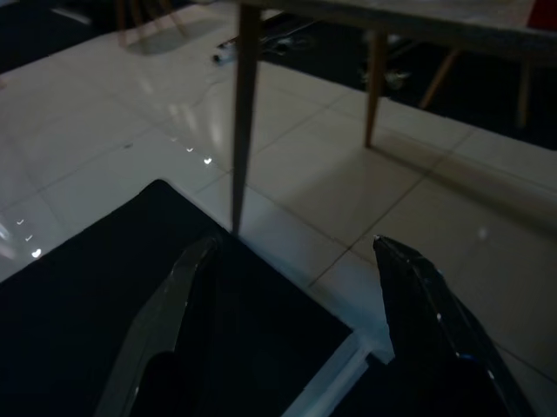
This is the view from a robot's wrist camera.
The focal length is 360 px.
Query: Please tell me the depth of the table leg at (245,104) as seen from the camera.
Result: 27.6in.
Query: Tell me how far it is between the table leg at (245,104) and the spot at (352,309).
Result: 21.6in.
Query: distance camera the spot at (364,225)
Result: 41.9in.
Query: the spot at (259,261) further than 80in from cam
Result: No.
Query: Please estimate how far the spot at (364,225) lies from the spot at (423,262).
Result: 39.3in.
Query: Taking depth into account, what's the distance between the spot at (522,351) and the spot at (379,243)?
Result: 36.1in.
